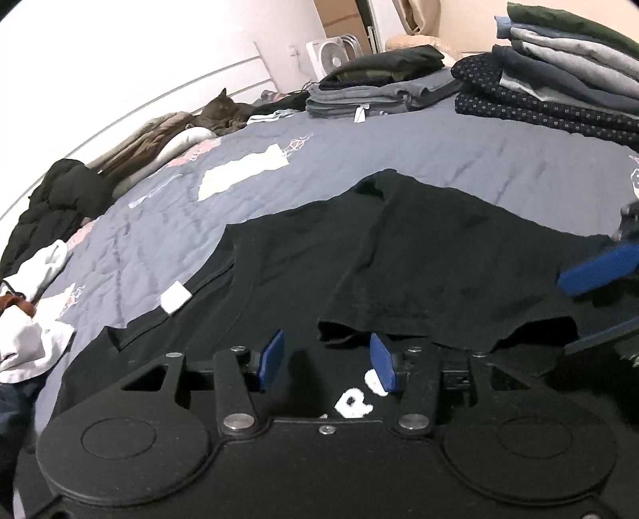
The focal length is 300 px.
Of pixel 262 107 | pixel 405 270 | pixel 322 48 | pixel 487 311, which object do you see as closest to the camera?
pixel 487 311

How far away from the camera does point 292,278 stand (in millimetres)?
217

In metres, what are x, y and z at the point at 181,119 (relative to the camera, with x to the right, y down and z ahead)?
(-0.635, -0.628, 1.077)

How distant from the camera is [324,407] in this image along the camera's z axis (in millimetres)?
139

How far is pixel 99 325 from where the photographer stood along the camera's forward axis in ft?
0.89

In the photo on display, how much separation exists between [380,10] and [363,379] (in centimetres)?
186.8

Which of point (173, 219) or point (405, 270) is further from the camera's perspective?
point (173, 219)

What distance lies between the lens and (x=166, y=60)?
41.62 inches

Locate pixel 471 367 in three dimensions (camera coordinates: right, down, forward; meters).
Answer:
(0.047, 0.034, 0.084)

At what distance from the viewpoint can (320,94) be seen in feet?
2.16

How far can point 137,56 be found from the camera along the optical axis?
95.7 centimetres

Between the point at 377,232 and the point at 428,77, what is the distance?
0.54 meters

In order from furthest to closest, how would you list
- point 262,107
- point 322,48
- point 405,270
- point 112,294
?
point 322,48 > point 262,107 > point 112,294 > point 405,270

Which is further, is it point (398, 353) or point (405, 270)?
point (405, 270)

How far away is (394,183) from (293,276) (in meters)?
0.11

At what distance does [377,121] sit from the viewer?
1.694 feet

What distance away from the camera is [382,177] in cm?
25.4

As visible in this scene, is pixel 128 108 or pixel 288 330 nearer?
pixel 288 330

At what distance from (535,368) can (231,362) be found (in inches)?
5.37

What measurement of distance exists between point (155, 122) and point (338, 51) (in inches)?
42.19

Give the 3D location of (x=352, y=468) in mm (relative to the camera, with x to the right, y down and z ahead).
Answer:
(5, 38, 45)

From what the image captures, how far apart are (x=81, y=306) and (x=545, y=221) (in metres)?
0.58

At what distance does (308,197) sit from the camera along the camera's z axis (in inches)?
13.93
